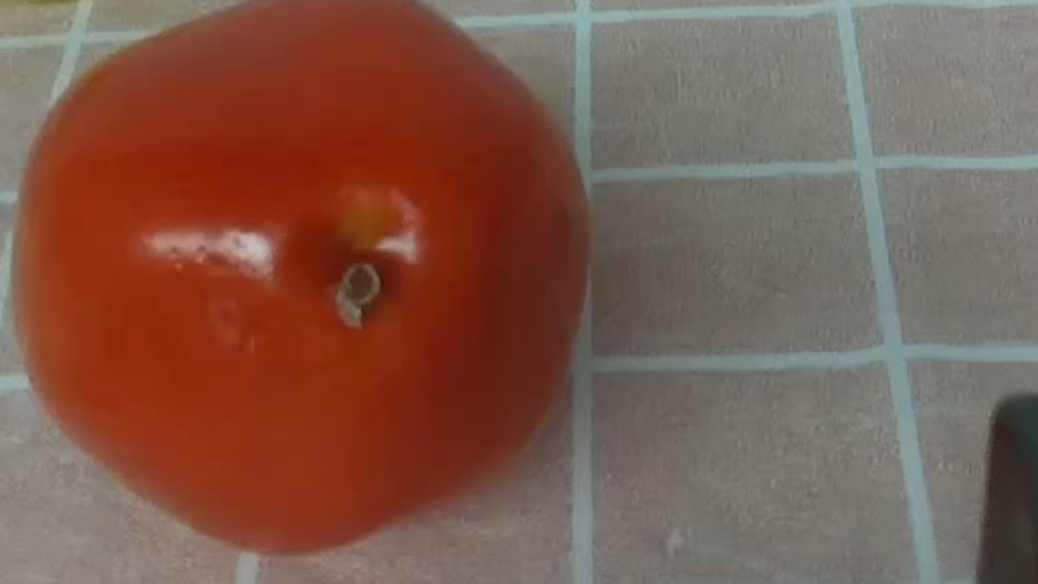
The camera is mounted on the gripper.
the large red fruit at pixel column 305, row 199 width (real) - 8 cm
